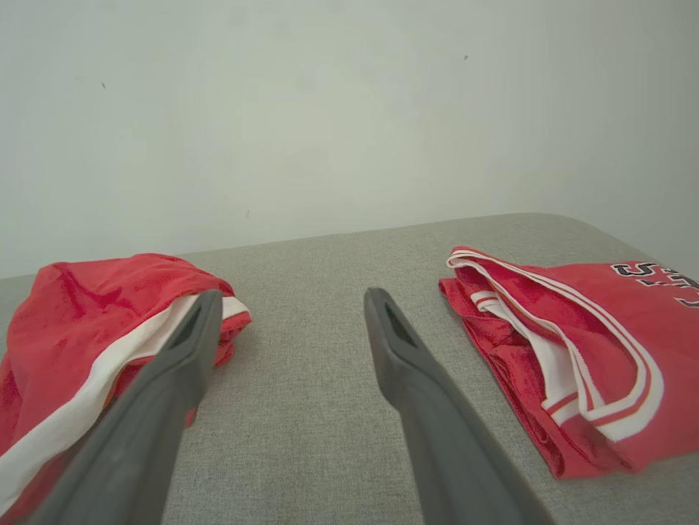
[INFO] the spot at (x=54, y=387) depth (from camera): 17.5 cm
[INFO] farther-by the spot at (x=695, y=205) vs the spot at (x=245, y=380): 43.8 cm
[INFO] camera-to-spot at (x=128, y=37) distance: 52.0 cm
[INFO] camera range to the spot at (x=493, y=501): 5.3 cm
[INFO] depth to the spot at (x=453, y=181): 64.8 cm
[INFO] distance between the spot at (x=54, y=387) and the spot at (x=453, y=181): 61.9 cm
